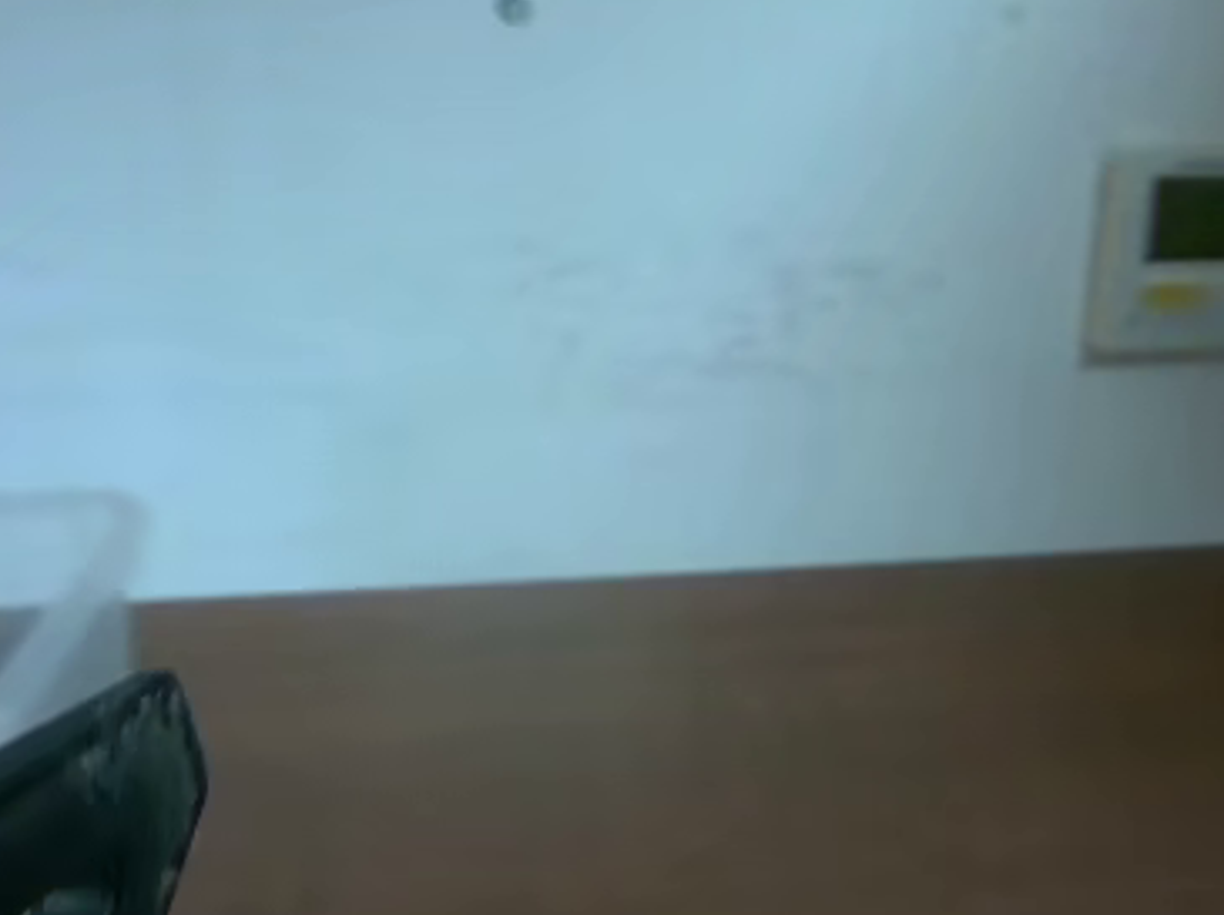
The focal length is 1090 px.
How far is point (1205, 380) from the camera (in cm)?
69.8
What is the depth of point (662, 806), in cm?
46.4
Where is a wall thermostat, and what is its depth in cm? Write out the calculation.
Position in the image: (1195, 232)
Edges: (1197, 152), (1197, 353)
Size in pixels = 353 − 152 = 201 px
Real size ≈ 12.7 cm
Depth = focal length × real size / size in pixels = 1090 × 12.7 / 201 = 68.9 cm
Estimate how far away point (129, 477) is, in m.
0.605
